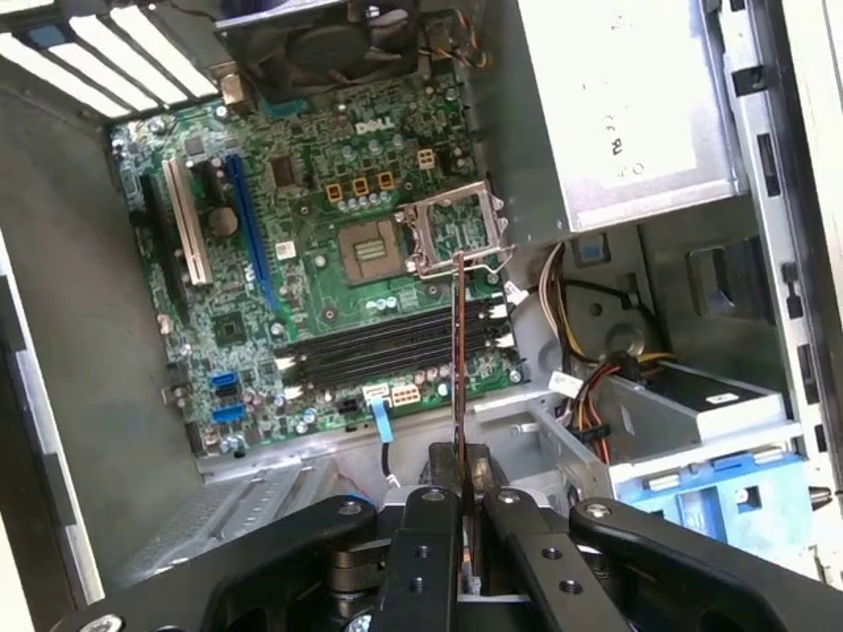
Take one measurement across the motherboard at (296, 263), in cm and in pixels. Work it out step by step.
Physical size ≈ 25.1 cm
Edge pixels: (152, 294), (504, 220)
Size in the image = √((504 − 152)² + (294 − 220)²) = 360 px
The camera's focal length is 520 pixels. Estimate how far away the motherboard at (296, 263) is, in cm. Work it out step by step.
Depth = focal length × physical size / size in the image = 520 × 25.1 / 360 = 36.3 cm
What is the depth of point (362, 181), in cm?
36.0
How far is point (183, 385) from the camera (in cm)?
36.7
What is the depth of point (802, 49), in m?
0.206
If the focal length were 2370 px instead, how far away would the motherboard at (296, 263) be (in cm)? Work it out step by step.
Depth = focal length × physical size / size in the image = 2370 × 25.1 / 360 = 165.2 cm
